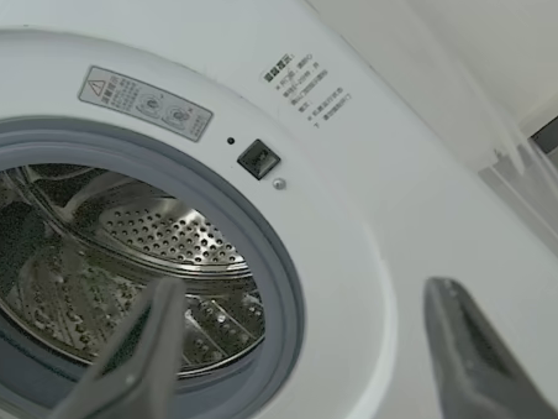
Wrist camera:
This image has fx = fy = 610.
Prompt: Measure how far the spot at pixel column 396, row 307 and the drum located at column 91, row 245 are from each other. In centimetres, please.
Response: 61.2 cm

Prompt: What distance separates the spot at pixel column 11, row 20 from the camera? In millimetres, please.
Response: 364 mm

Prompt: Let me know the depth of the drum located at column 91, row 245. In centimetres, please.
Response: 93.0 cm

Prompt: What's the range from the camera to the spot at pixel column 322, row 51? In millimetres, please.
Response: 353 mm

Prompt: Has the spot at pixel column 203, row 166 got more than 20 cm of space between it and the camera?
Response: yes

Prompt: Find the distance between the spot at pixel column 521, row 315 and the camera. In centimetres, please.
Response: 44.2 cm

